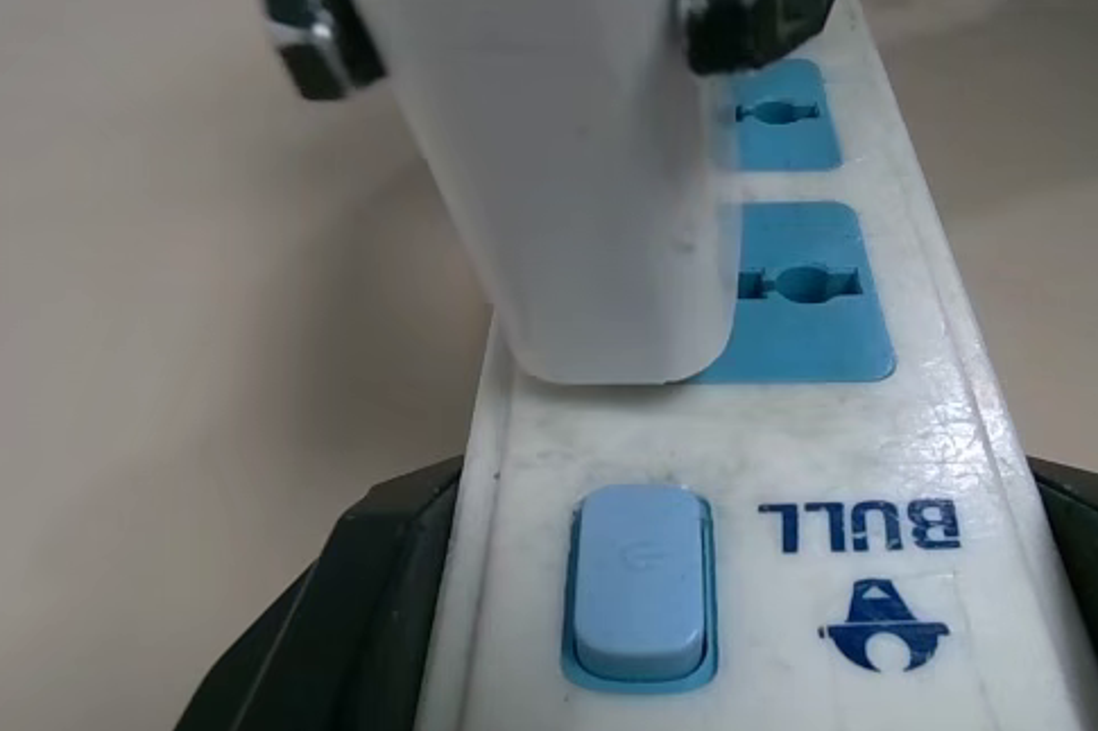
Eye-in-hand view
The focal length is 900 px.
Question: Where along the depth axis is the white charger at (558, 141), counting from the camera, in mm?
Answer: 62 mm

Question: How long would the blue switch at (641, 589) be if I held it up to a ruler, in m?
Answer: 0.019 m

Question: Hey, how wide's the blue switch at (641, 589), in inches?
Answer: 0.5 in

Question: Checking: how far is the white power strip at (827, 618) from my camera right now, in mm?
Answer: 76 mm

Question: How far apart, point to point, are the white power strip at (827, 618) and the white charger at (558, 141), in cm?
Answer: 4.4 cm

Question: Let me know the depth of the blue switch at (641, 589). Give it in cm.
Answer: 7.5 cm

